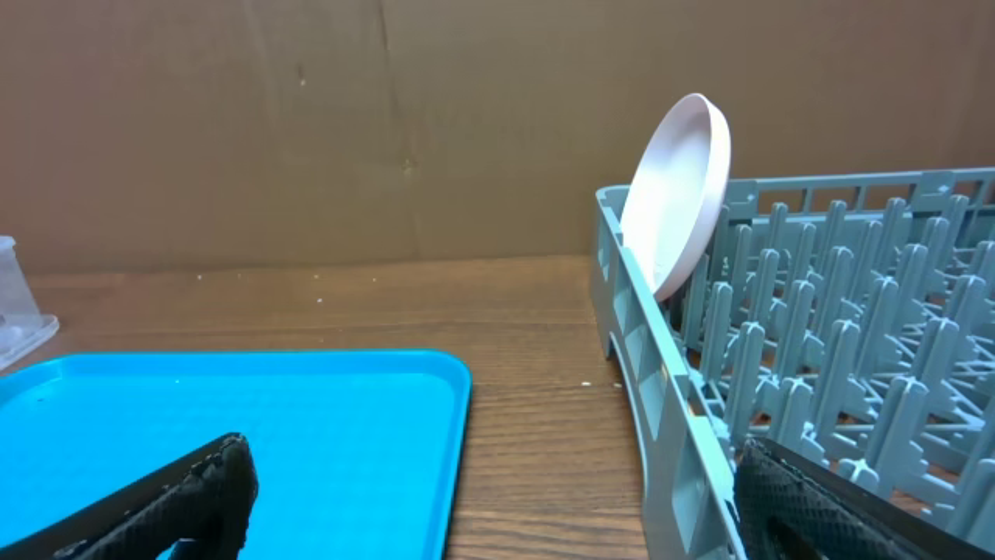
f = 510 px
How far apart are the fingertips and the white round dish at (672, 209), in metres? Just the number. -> 0.415
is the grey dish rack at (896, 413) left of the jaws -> no
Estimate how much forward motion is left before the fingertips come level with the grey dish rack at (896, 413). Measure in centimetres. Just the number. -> 11.8
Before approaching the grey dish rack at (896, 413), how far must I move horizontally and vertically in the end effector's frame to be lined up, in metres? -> right 0.190 and down 0.085
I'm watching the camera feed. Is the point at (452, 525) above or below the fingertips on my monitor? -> below
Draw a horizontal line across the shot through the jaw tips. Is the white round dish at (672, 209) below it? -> no
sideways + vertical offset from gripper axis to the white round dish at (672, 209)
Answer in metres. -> right 0.162 and down 0.063
